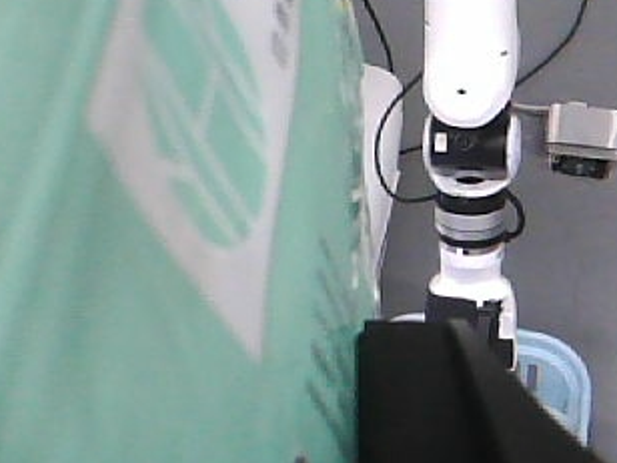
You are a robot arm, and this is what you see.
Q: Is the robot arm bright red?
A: No, the robot arm is mostly white with black parts.
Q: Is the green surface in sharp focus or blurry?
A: Blurry
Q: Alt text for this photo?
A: A blurry green surface with a white patch fills the left side, with a white and black robot arm over a grey surface on the right.
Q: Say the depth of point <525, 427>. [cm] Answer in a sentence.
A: The depth of point <525, 427> is 8.9 cm.
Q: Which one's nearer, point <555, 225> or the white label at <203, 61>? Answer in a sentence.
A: Of point <555, 225> and the white label at <203, 61>, the shallower in depth is the white label at <203, 61>.
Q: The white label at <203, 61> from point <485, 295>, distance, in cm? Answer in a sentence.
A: In the real scene, the white label at <203, 61> and point <485, 295> are separated by 84.5 cm, point to point.
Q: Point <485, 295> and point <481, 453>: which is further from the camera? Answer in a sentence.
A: Given point <485, 295> and point <481, 453>, the farther one from the lens is point <485, 295>.
